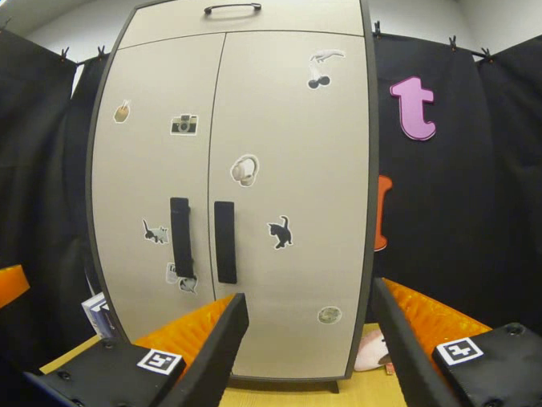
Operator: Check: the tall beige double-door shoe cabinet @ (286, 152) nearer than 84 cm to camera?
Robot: Yes.
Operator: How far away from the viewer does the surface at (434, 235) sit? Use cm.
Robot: 86.0 cm.
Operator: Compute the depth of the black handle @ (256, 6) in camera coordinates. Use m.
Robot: 0.376 m.
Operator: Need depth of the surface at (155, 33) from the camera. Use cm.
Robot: 40.9 cm.
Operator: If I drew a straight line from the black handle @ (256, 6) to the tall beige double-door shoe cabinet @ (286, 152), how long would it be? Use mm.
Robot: 364 mm.
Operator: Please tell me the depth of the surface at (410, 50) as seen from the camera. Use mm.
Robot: 784 mm.
